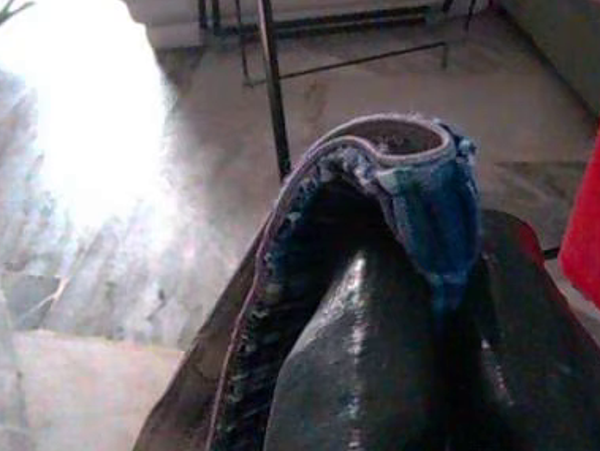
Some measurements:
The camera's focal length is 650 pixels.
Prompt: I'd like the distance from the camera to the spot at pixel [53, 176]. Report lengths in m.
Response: 1.136 meters

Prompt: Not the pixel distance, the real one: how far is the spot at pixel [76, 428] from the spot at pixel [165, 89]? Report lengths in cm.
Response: 70.0 centimeters

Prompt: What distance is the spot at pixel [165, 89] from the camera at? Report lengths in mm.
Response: 1308 millimeters

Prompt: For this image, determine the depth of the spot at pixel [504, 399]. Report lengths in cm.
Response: 5.8 centimeters

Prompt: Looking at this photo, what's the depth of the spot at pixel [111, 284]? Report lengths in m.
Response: 0.980 meters

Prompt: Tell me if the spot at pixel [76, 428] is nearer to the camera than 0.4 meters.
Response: No

